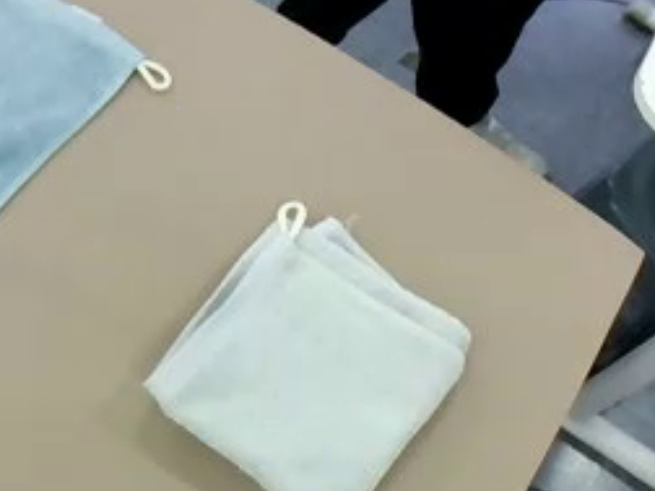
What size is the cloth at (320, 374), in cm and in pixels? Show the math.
Physical span ≈ 17.1 cm
Opposite edges: (217, 291), (405, 442)
Span in the image = √((405 - 217)² + (442 - 291)²) = 241 px
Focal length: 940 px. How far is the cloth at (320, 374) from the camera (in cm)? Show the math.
Distance from the camera = focal length · physical span / span in the image = 940 · 17.1 / 241 = 66.7 cm
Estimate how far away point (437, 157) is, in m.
0.752
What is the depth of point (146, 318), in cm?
68.4
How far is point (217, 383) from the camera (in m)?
0.636
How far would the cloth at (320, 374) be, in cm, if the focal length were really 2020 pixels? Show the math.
Distance from the camera = focal length · physical span / span in the image = 2020 · 17.1 / 241 = 143.3 cm
